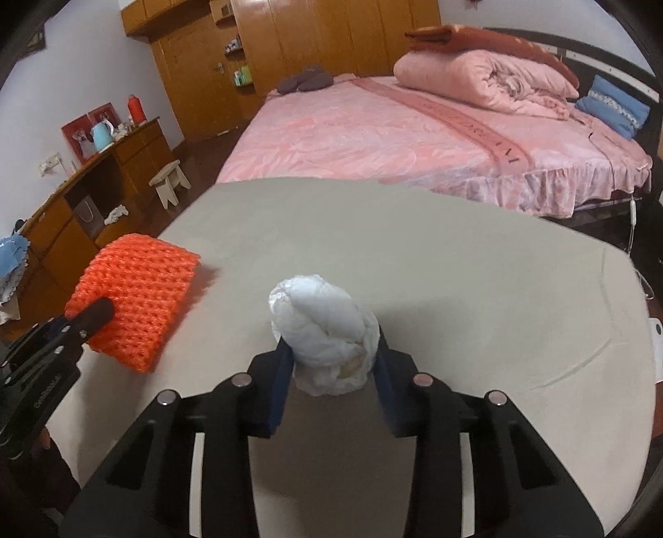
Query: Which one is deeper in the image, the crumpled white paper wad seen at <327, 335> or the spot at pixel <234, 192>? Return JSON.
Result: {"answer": "spot at pixel <234, 192>"}
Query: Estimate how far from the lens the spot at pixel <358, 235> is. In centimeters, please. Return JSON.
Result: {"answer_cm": 20}
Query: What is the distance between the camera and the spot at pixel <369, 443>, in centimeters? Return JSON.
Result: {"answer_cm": 10}
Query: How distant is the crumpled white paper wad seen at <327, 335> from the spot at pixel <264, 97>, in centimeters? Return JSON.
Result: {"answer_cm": 304}
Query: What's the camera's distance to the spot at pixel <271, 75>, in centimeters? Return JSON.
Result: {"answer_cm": 209}
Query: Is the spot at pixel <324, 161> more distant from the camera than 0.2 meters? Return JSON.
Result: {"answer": true}
